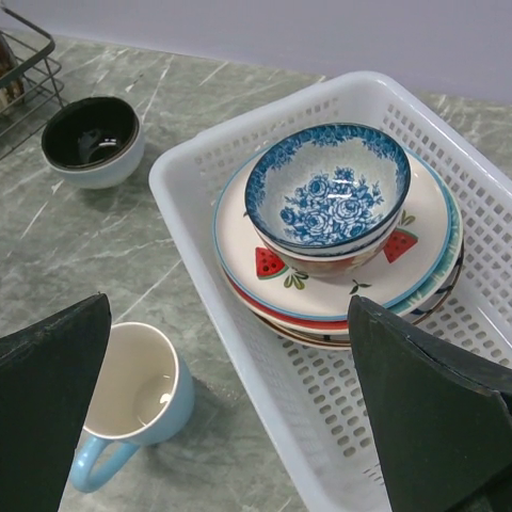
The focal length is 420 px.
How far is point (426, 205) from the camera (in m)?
0.362
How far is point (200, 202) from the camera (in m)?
0.431
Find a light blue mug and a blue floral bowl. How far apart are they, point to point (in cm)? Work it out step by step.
Light blue mug: pixel (142, 400), depth ≈ 38.0 cm
Blue floral bowl: pixel (326, 189), depth ≈ 35.3 cm
Difference in the image plane ≈ 24.8 cm
Depth difference = 38.0 − 35.3 = 2.7 cm
Straight-line distance = √(difference in the image plane² + depth difference²) = √(24.8² + 2.7²) = 24.9 cm
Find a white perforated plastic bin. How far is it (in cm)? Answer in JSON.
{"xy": [509, 309], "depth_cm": 36.4}
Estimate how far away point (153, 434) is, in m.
0.299
